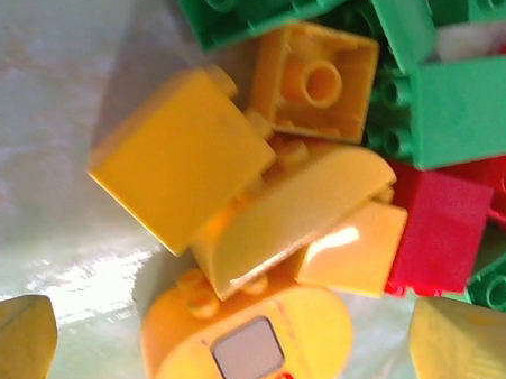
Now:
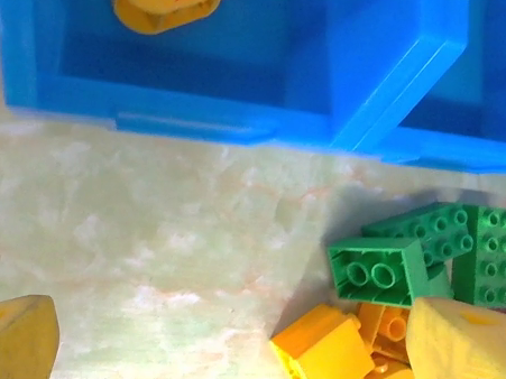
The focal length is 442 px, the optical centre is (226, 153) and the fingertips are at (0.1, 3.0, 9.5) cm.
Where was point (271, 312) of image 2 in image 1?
[78, 104]
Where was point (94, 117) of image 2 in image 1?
out of view
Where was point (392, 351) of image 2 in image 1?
[315, 126]
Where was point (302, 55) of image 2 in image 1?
out of view
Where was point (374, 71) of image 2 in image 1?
out of view
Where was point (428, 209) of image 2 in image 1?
out of view
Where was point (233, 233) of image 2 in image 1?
out of view
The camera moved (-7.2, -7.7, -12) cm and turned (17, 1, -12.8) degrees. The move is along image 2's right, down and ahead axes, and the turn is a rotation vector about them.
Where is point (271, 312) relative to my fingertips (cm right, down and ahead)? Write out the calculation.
Match in image 1: (78, 104)
Lens distortion: small
With the camera's turn undone = (78, 104) rotated by (-17, -1, 12.8) degrees = (69, 202)
Parallax in x = 69 − 271 = -202 px
Pixels from centre = 69 − 226 = -157 px
Depth = (focal length × move right − pixels from centre × move ahead) / parallax = (442 × (-7.2) − (-157) × (-12)) / (-202) = (-3182.4 − 1884) / (-202) = -5066.4 / (-202) = 25.1 cm
Right of the camera = (x − centre x) × depth / focal length = (271 − 226) × 25.1 / 442 = 2.6 cm
Down from the camera = (y − centre y) × depth / focal length = (312 − 153) × 25.1 / 442 = 9.0 cm
Offset = (right, down, depth) − fingertips = (2.6, 9.0, 25.1) − (0.1, 3.0, 9.5) = (2.5, 6.0, 15.6) cm
Between the fingers? no
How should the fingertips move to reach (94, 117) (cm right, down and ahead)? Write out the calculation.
Match in image 1: out of view, so can't triangulate
Depth by eye ≈ 17.6 cm
Right of the camera = (x − centre x) × depth / focal length = (94 − 226) × 17.6 / 442 = -5.3 cm
Down from the camera = (y − centre y) × depth / focal length = (117 − 153) × 17.6 / 442 = -1.4 cm
Offset = (right, down, depth) − fingertips = (-5.3, -1.4, 17.6) − (0.1, 3.0, 9.5) = (-5.4, -4.4, 8.1) cm
Between the fingers? no
